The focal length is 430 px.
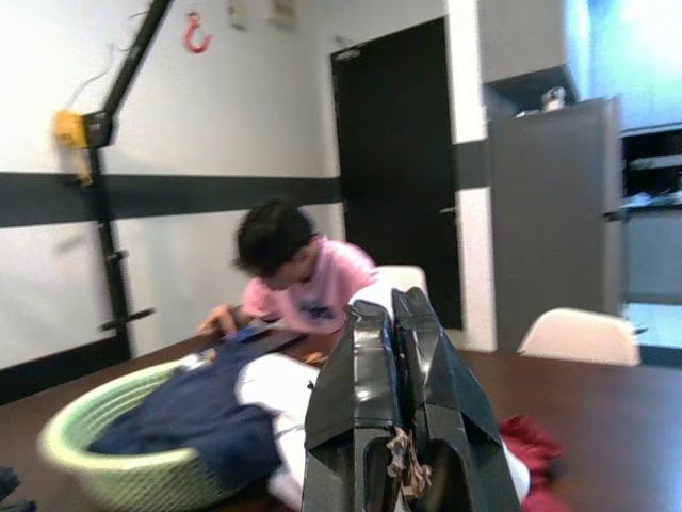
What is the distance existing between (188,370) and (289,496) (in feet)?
0.855

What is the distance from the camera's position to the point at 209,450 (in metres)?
0.399

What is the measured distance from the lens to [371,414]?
6.9cm

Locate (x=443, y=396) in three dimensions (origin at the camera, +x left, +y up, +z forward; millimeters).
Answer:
(-17, -25, 72)

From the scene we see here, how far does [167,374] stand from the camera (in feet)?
2.158

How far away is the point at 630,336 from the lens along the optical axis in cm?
83.2

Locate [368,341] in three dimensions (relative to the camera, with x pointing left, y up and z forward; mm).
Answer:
(-5, -17, 80)

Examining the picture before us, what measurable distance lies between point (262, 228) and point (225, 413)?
59.1 centimetres

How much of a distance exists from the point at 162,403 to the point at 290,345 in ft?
1.579

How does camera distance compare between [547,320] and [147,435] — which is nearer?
[147,435]

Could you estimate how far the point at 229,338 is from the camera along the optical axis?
102.9 cm

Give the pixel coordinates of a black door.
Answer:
(395, 160)

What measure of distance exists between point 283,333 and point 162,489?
66.6cm

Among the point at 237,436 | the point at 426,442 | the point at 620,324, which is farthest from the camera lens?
the point at 620,324

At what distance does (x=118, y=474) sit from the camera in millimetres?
382

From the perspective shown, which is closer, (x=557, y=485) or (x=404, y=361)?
(x=404, y=361)

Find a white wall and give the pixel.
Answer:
(214, 96)

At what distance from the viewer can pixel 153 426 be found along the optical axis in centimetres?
47.7

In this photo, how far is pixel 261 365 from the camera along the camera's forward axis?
1.726ft
